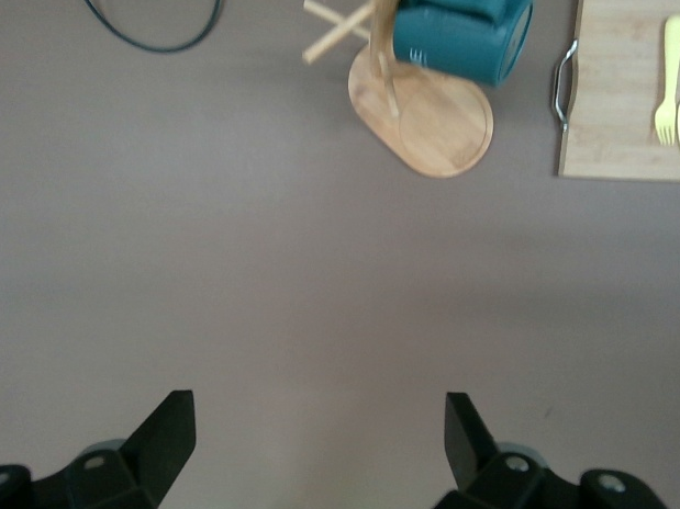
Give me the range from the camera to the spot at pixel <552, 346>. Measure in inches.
The z-distance from the camera to the spot at pixel <552, 346> is 24.9 inches.
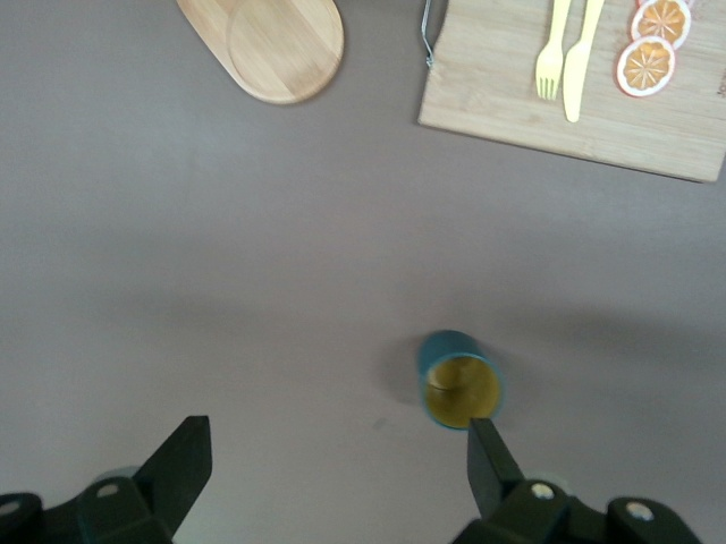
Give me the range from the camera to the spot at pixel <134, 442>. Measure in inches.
The z-distance from the camera to the spot at pixel <134, 442> is 22.3 inches.
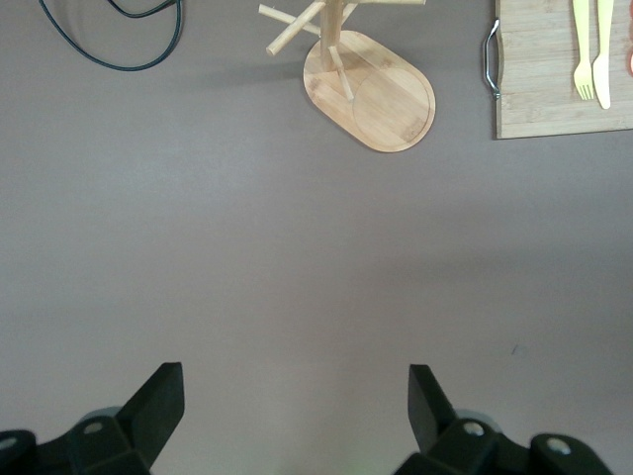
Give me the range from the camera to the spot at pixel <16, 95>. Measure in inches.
The z-distance from the camera to the spot at pixel <16, 95> is 23.9 inches.
